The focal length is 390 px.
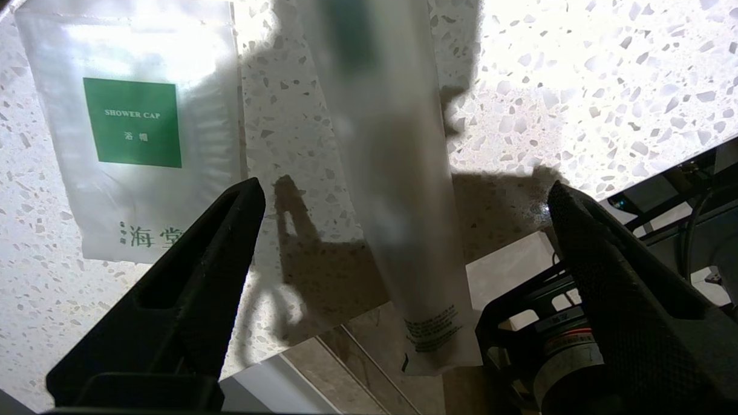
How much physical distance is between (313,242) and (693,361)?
12.3 centimetres

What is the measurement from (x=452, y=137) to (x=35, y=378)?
0.831ft

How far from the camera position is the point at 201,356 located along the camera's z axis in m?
0.090

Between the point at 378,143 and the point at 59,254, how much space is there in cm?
15.1

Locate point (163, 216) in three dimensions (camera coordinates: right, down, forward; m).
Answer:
(-0.076, 0.004, 0.148)

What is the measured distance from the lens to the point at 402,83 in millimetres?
128

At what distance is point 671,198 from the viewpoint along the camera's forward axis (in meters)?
0.293

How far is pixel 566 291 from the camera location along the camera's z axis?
1.060 ft

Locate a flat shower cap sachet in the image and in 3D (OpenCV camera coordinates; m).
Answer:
[132,131], at (-0.081, -0.026, 0.137)

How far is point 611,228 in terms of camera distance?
0.105 meters

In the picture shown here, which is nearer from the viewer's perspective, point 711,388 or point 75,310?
point 711,388

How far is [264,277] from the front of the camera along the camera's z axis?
17.2 cm

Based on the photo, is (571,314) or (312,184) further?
(571,314)

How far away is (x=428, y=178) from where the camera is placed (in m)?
0.140

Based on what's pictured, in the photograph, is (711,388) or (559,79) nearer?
(711,388)

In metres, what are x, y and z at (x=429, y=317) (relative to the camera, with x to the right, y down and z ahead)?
(0.023, 0.043, 0.152)

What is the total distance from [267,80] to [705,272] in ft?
1.151

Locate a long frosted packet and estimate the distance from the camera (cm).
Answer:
(398, 190), 14.1 cm

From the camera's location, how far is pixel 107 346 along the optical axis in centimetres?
7.5
